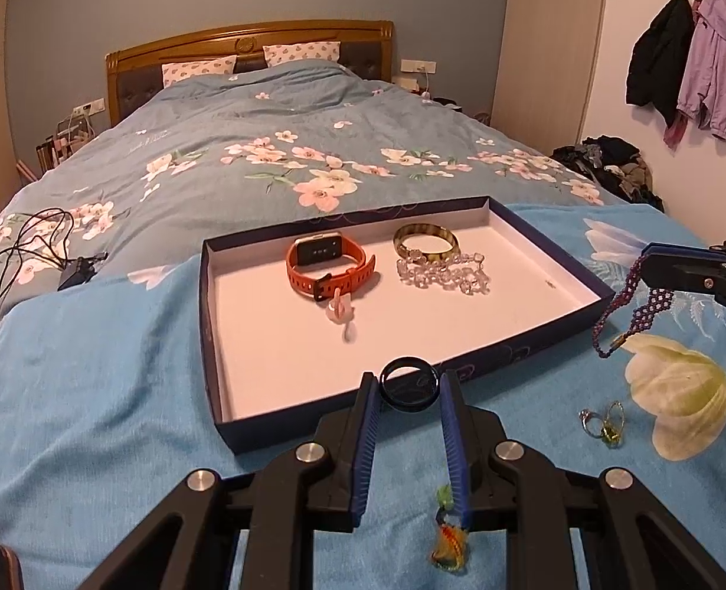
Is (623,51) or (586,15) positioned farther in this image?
(586,15)

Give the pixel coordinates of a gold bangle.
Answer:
(425, 242)

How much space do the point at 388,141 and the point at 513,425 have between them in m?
0.926

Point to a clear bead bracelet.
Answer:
(443,276)

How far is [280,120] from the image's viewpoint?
1063 mm

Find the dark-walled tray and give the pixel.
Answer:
(215, 335)

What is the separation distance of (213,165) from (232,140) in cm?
20.0

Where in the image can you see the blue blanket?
(97,382)

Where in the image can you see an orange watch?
(330, 267)

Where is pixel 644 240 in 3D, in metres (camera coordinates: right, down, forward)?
(0.378, -0.075, 0.381)

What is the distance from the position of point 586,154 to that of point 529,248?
1.556 meters

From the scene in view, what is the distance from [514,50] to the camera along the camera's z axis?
196.1 centimetres

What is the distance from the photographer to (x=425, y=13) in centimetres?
183.8

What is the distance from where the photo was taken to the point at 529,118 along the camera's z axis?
6.726 ft

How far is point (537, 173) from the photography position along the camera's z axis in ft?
2.636

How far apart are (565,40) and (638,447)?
2.328m

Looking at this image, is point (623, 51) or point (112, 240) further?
point (623, 51)

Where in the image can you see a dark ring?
(409,391)

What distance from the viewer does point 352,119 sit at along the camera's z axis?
3.718ft

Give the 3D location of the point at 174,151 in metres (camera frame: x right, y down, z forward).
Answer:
(-0.473, -0.344, 0.758)

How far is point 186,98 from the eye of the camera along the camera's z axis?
4.724ft

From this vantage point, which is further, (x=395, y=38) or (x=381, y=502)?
(x=395, y=38)

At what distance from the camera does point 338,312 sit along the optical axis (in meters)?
0.249
